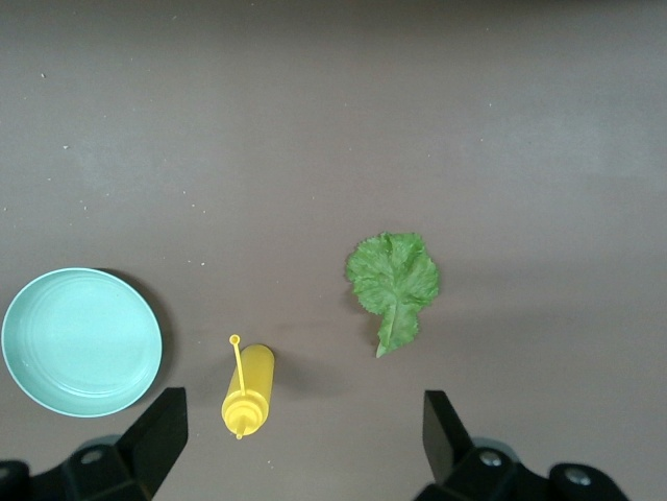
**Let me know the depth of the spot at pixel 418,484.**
Approximately 0.586 m

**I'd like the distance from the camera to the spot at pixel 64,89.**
Approximately 0.496 m

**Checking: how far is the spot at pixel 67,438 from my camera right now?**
Approximately 0.555 m

